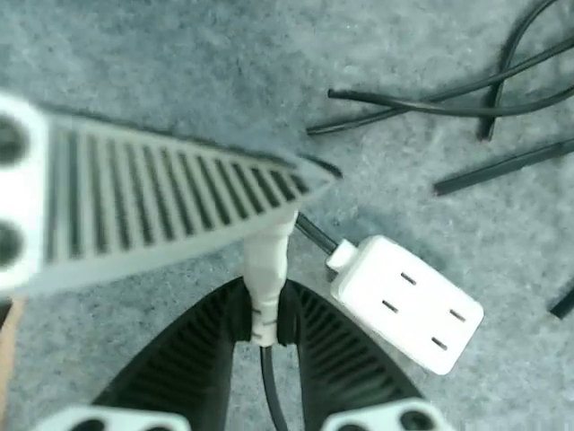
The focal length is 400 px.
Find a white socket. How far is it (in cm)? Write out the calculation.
Location: (409, 305)
Opposite edges: (350, 260), (466, 347)
Size in the image = √((466 - 350)² + (347 - 260)²) = 145 px
Actual size ≈ 5.0 cm
Depth = focal length · actual size / size in the image = 400 · 5.0 / 145 = 13.8 cm
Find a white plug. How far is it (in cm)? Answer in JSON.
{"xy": [269, 256], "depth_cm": 9.2}
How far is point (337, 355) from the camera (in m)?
0.09
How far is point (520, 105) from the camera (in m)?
0.16
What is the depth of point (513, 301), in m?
0.16
